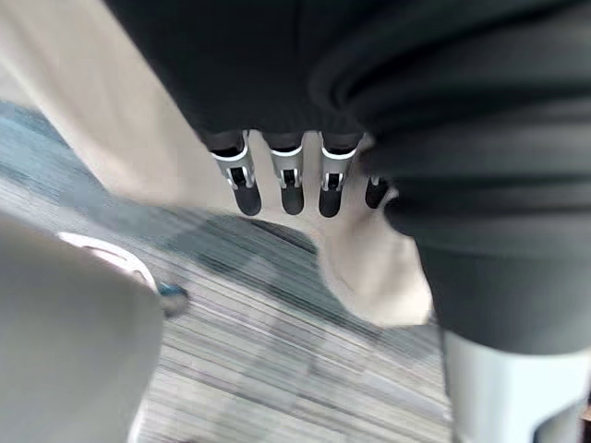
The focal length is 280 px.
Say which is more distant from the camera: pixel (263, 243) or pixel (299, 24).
Pixel (263, 243) is more distant.
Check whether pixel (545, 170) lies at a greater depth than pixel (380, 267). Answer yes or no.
No
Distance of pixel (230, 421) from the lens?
Depth: 63 centimeters.
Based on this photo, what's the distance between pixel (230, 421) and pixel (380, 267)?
Close to 65 centimeters.
